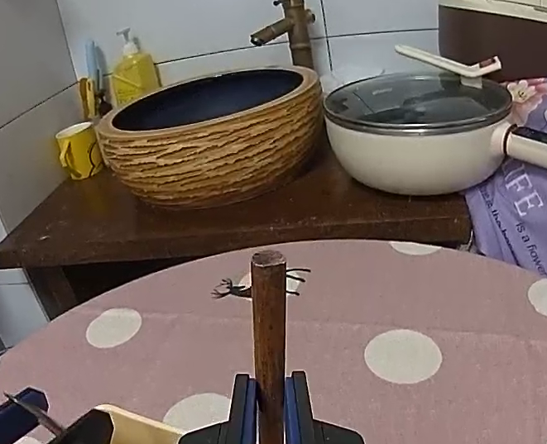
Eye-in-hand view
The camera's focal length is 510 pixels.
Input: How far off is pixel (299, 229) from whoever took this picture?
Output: 687 mm.
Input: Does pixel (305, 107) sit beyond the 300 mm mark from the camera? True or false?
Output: True.
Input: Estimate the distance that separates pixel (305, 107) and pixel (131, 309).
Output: 396 mm.
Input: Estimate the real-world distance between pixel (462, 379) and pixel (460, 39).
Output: 606 mm.
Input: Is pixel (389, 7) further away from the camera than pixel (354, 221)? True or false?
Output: True.
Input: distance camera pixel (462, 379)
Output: 401 mm.
